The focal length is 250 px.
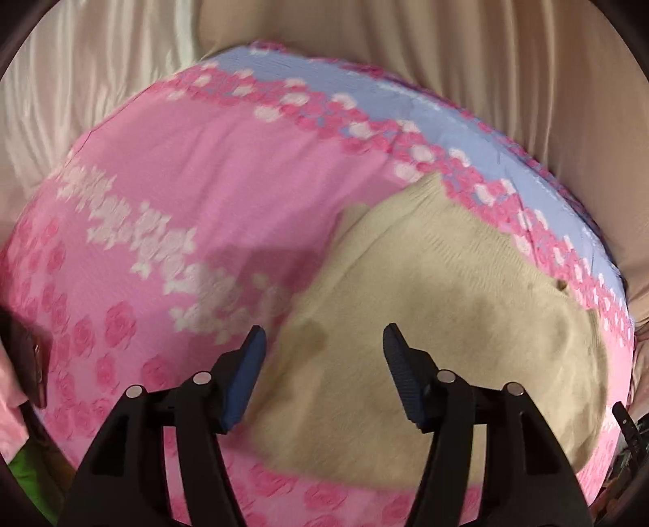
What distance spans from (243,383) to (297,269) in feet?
0.378

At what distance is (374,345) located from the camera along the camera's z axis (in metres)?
0.143

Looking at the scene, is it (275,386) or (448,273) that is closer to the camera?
(275,386)

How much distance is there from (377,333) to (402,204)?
0.101 metres

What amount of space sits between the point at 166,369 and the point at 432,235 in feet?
0.746

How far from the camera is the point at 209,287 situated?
0.561 ft

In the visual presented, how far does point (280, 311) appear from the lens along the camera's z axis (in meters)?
0.173

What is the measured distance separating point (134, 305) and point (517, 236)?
43.5 centimetres

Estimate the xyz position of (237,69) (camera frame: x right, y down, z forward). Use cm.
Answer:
(-15.3, -34.6, 32.4)

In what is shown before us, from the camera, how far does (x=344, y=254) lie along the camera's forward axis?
0.161 m

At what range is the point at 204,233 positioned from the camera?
188mm

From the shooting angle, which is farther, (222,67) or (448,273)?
(222,67)

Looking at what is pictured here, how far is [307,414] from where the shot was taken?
0.122 meters

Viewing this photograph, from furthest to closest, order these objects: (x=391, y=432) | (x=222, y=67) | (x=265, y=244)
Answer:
(x=222, y=67), (x=265, y=244), (x=391, y=432)

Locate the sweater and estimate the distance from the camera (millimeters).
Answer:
(446,324), 155 millimeters

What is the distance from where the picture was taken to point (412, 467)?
4.30 inches

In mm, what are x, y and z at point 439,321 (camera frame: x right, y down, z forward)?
(80, 40, 156)

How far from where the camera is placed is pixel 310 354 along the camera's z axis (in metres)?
0.136
